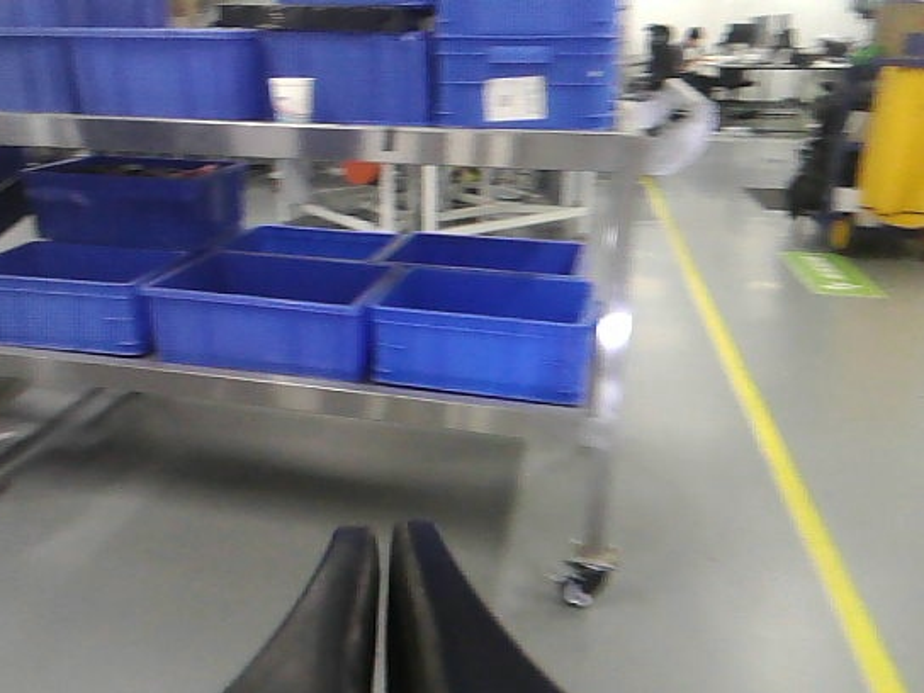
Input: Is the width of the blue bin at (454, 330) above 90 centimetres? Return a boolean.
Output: false
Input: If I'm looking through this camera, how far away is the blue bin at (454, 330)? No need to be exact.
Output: 154 centimetres
